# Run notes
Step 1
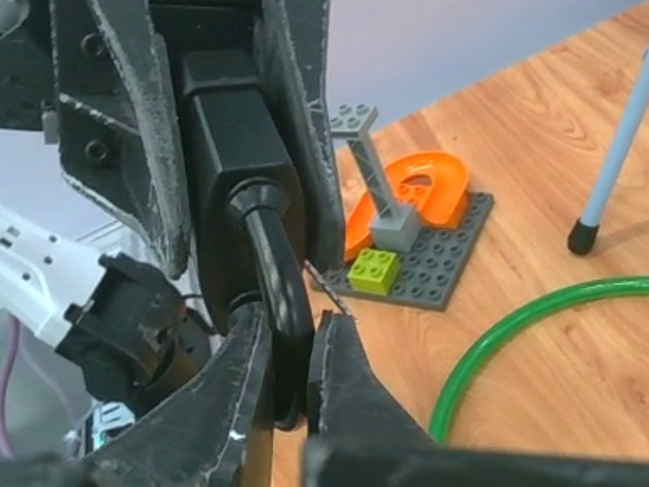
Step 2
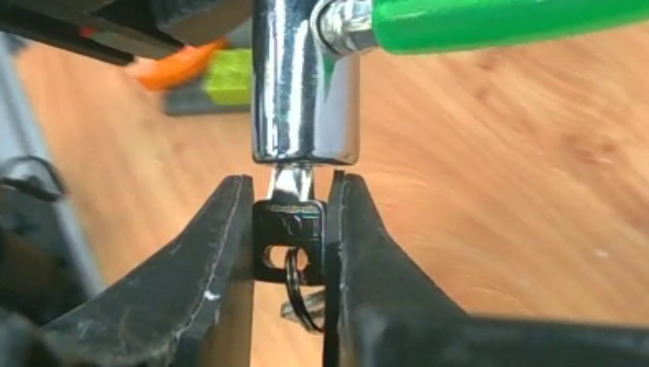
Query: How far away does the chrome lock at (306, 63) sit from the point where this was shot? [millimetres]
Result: Around 131 mm.
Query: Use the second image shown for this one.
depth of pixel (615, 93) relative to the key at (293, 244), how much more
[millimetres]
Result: Around 253 mm.
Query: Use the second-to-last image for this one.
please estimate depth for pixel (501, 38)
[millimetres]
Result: Around 809 mm.
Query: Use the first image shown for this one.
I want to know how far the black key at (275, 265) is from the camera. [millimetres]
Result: Around 137 mm.
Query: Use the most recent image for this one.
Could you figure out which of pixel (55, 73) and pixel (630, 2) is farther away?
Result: Pixel (55, 73).
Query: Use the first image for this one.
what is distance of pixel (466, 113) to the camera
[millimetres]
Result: Around 747 mm.
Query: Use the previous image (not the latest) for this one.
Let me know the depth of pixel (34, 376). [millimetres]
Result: Around 700 mm.
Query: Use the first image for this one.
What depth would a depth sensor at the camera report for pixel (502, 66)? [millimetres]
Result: Around 834 mm.
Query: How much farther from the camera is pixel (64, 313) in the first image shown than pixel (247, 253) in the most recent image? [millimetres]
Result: 365 mm.
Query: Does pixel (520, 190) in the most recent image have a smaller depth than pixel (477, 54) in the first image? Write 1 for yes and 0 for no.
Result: 1
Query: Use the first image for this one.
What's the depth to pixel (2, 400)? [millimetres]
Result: Around 676 mm.
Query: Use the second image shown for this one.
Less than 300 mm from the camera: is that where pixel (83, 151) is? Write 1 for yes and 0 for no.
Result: 0
